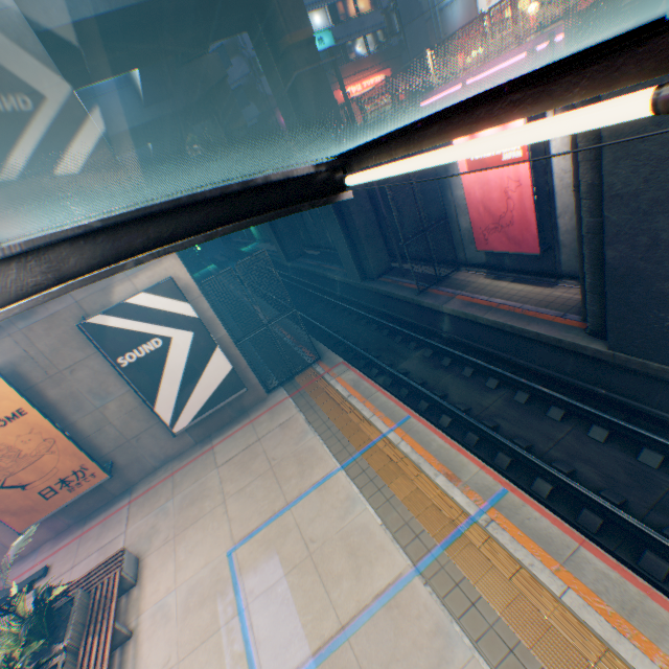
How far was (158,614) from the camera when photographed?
7270mm

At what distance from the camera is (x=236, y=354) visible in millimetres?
11867

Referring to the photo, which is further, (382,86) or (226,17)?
(382,86)

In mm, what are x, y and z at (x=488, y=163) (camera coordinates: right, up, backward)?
(4955, 5493, -10750)

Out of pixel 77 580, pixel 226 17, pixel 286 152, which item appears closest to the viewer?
pixel 77 580

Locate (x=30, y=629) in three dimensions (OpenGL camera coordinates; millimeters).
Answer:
(-6018, -5852, -6629)

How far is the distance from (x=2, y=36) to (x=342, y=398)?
40.1 feet

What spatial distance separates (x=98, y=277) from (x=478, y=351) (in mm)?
12387

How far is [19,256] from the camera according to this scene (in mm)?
2070

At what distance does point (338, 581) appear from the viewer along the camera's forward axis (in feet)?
20.9

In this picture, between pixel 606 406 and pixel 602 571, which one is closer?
pixel 602 571

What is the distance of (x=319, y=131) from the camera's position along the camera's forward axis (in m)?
15.2

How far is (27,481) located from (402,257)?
1805cm

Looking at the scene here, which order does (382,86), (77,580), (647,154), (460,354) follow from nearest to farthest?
(647,154), (77,580), (460,354), (382,86)

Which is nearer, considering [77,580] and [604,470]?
[604,470]

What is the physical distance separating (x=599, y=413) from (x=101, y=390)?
13762 mm

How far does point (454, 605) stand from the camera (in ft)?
17.8

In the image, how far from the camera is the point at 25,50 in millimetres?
7742

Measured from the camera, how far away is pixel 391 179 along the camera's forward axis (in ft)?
53.4

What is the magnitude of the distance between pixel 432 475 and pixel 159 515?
7951 mm

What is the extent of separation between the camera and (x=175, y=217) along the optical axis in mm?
2373

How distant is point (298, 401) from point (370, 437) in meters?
3.56

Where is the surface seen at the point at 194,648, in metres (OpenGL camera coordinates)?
(-2.67, -6.01, -6.40)
